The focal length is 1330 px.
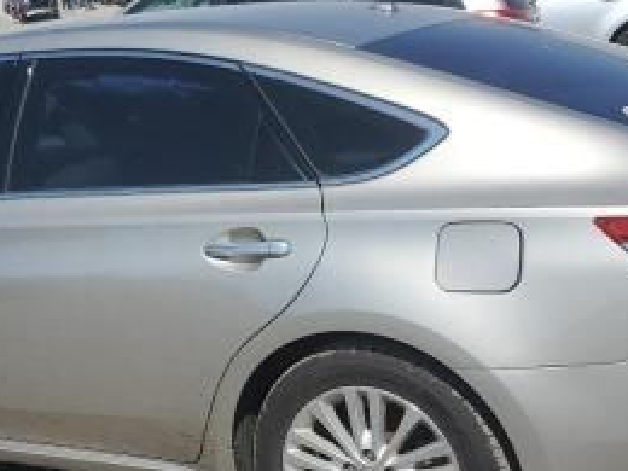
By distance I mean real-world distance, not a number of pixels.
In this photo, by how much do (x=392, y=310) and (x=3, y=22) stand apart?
5521 cm

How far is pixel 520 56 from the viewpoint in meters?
3.96

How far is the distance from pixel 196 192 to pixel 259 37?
484mm

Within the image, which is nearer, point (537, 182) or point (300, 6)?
point (537, 182)

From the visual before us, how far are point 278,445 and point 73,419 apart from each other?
28.4 inches

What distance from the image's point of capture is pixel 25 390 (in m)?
4.02

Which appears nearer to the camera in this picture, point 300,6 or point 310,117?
point 310,117

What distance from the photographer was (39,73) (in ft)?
13.5

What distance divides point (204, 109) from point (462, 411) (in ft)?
3.77

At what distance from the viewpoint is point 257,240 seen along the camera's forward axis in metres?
3.57

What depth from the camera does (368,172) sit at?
11.5 ft

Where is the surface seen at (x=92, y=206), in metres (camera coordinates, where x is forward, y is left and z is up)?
(3.87, 0.64, 0.08)

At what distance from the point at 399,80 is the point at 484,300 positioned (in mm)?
670

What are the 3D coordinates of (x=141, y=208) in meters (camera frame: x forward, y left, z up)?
(3.78, 0.49, 0.08)

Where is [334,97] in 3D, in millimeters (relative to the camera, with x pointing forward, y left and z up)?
(3626, -52, 366)

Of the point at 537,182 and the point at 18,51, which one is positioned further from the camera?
the point at 18,51

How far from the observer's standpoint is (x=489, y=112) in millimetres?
3454

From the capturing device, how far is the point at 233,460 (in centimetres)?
376

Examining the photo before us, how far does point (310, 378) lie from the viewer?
3523 mm

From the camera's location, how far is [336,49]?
3.75 meters

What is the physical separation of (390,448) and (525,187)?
2.48ft
